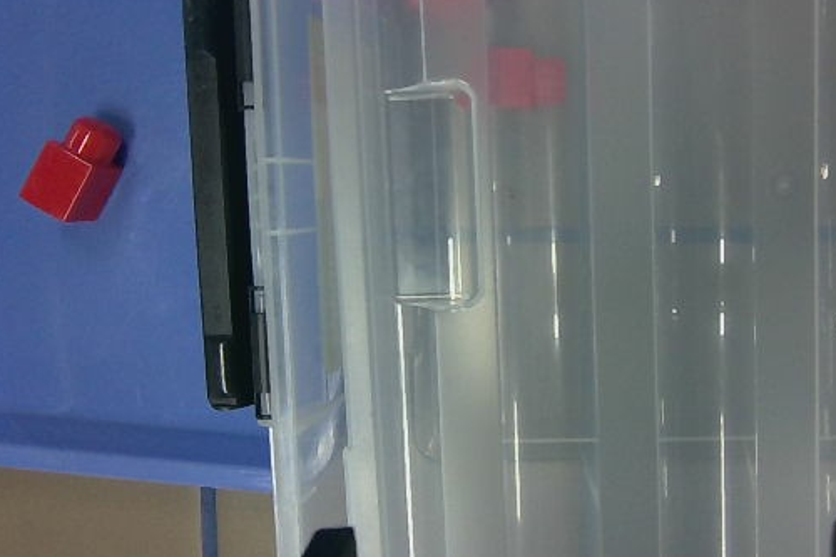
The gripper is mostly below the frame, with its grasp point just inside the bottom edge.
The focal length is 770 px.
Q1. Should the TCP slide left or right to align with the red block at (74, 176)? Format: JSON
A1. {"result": "left"}

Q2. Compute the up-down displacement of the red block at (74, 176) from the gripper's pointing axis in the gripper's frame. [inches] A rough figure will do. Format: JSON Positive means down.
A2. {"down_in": -3}

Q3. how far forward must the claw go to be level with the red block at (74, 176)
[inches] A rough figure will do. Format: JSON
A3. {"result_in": 11}

